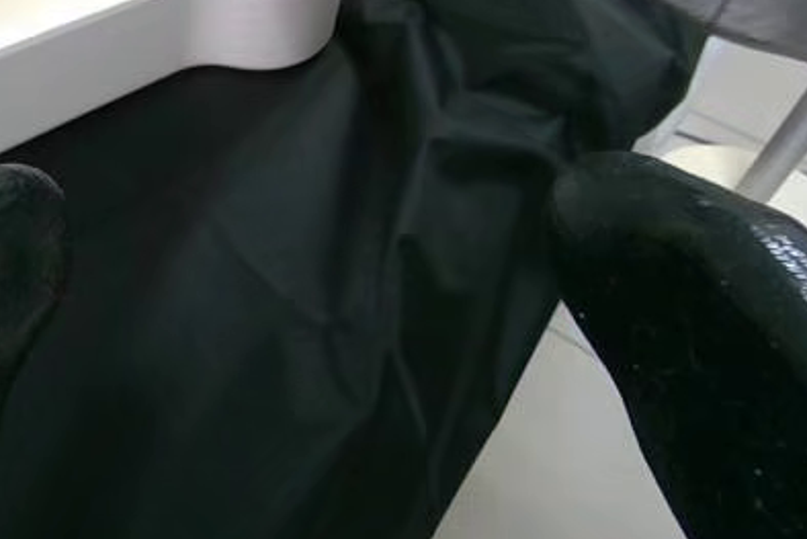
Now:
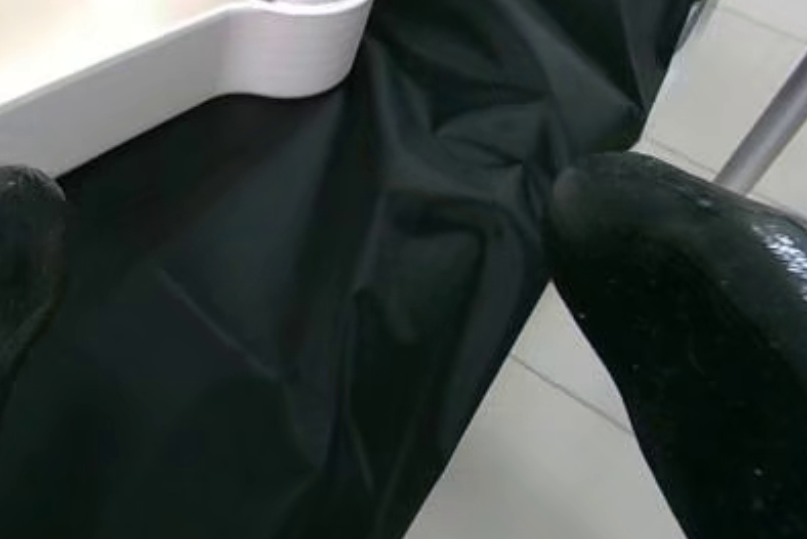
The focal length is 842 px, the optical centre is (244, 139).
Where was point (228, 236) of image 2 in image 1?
[183, 207]
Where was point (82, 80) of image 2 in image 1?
[34, 49]
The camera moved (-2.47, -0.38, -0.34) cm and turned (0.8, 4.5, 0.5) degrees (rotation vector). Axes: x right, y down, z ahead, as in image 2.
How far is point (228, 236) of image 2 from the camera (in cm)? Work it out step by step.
Match in image 1: (183, 207)
Lens distortion: small
Corrected for the turn = (183, 207) rotated by (-0.8, -4.5, -0.5) degrees = (117, 220)
Disparity in x = 117 − 228 = -111 px
Pixels from centre = 117 − 244 = -127 px
Depth = (focal length × move right − pixels from centre × move ahead) / disparity = (842 × (-2.47) − (-127) × (-0.34)) / (-111) = (-2079.74 − 43.18) / (-111) = -2122.92 / (-111) = 19.1 cm
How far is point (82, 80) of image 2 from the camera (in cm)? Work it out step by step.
Match in image 1: (34, 49)
Lens distortion: small
Corrected for the turn = (34, 49) rotated by (-0.8, -4.5, -0.5) degrees = (-38, 61)
Disparity in x = -38 − 82 = -120 px
Pixels from centre = -38 − 244 = -282 px
Depth = (focal length × move right − pixels from centre × move ahead) / disparity = (842 × (-2.47) − (-282) × (-0.34)) / (-120) = (-2079.74 − 95.88) / (-120) = -2175.62 / (-120) = 18.1 cm
